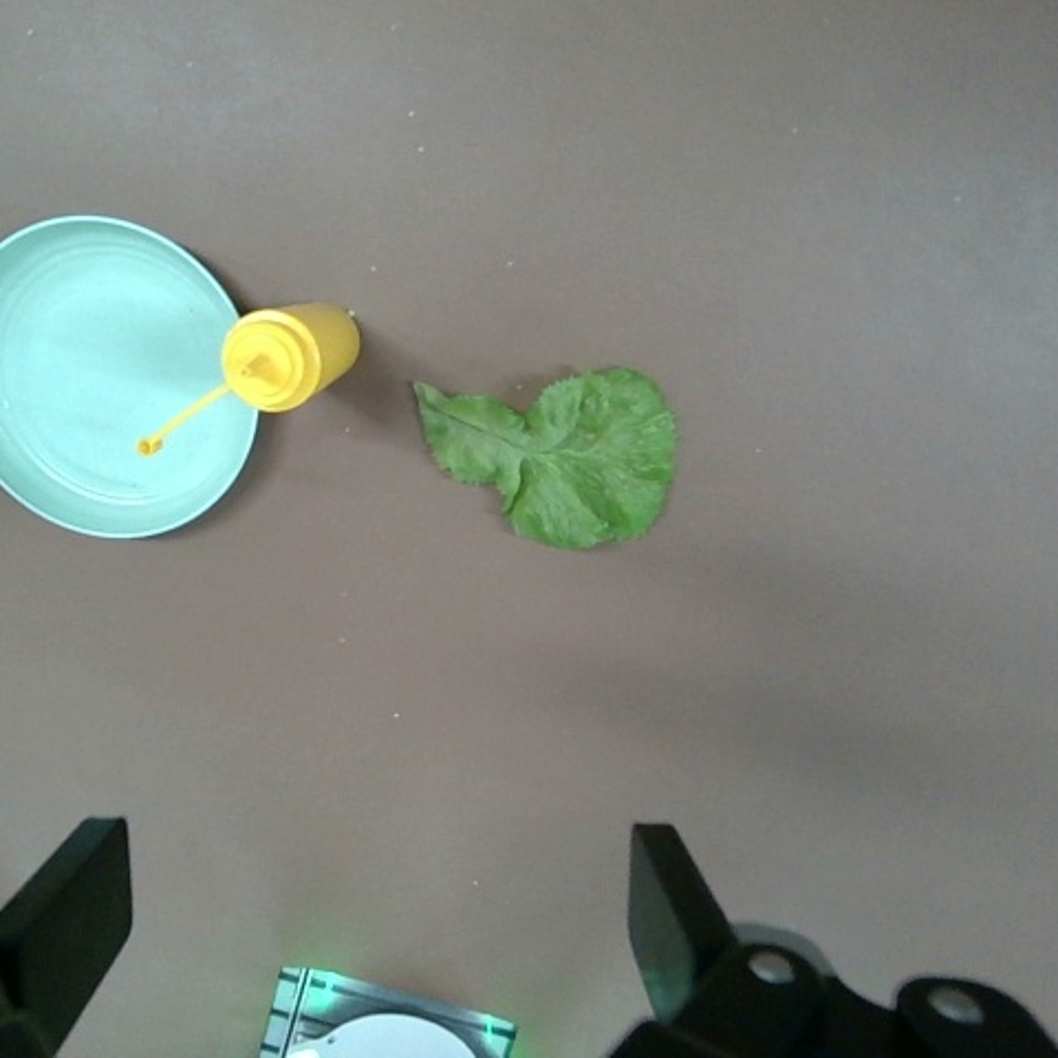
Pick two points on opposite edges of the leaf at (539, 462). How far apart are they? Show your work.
True size ≈ 14.4 cm
Opposite edges: (446, 470), (674, 452)
Size in the image = sqrt((674 - 446)^2 + (470 - 452)^2) = 229 px
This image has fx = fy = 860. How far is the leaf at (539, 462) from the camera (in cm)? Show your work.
Depth = focal length * true size / size in the image = 860 * 14.4 / 229 = 54.1 cm
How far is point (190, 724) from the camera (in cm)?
62.0
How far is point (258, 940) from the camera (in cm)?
67.3
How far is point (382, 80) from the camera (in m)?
0.49
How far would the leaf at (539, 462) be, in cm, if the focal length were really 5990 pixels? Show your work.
Depth = focal length * true size / size in the image = 5990 * 14.4 / 229 = 376.7 cm
